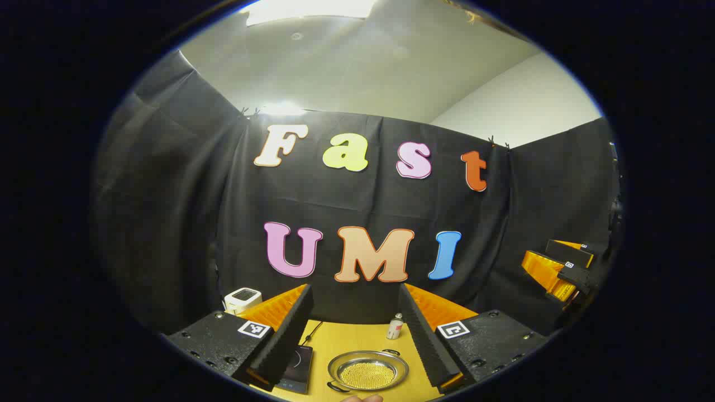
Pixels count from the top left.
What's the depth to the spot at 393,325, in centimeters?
Its depth is about 58.1 cm.
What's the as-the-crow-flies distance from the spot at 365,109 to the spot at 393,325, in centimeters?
It comes to 256.1 cm.
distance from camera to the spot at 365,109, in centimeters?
212.4 cm.
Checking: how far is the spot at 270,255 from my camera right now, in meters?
Its depth is about 0.756 m.
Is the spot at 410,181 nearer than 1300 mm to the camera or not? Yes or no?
Yes
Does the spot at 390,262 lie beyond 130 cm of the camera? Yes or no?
No
